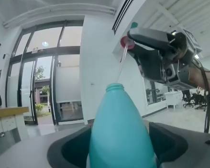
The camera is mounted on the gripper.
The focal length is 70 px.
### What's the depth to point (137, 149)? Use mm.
Point (137, 149) sits about 47 mm away.

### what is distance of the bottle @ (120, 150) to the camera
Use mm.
Maybe 49 mm.

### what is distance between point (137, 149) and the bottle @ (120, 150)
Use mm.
Estimated: 16 mm.

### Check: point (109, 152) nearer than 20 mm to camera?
No

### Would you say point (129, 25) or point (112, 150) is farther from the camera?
Farther: point (129, 25)

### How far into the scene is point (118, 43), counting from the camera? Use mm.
It's roughly 1839 mm from the lens.

